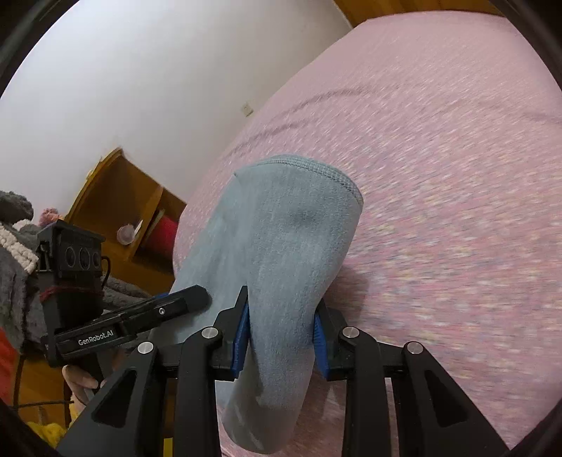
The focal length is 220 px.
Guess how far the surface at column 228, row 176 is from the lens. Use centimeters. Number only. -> 39.7
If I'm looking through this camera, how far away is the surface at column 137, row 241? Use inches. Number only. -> 33.0
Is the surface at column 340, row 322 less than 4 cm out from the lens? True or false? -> false
